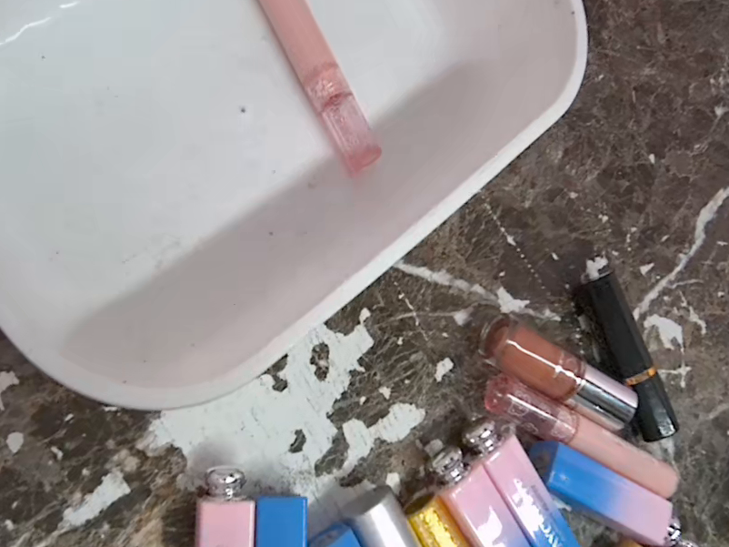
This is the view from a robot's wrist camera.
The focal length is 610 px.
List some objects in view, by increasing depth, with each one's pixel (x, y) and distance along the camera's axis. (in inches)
- pink lip gloss tube: [506, 398], 10.8 in
- pink lip gloss tube: [634, 511], 11.0 in

